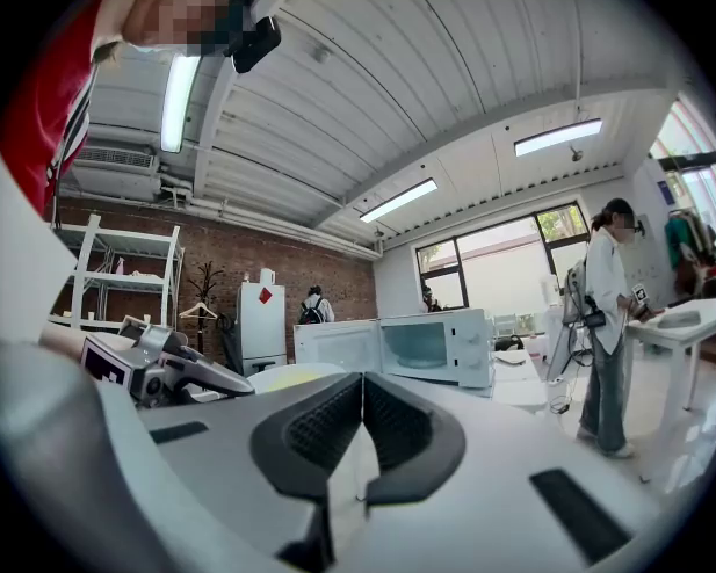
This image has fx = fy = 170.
Please tell me whether pixel [240, 183] or pixel [507, 267] is farther from the camera. Reply in plain English.
Answer: Out of pixel [240, 183] and pixel [507, 267], the one further from the camera is pixel [507, 267].
Is it more than 4 meters from the camera to pixel [501, 333]? (yes/no)
Answer: no
Measure pixel [507, 267] to pixel [317, 229], straight line. Reply in plain English.
Answer: Between pixel [507, 267] and pixel [317, 229], the distance is 3.34 meters.
camera to pixel [494, 167] distance pls
Reply in plain English.
Answer: From the lens, pixel [494, 167] is about 1.70 meters away.
Tell me which of pixel [317, 229] and pixel [304, 159] sits nearer to the lens. Reply in plain English.
Answer: Of pixel [317, 229] and pixel [304, 159], the lower depth value goes to pixel [304, 159].
Pixel [402, 135]: less than 3 meters from camera? (yes/no)
Answer: yes
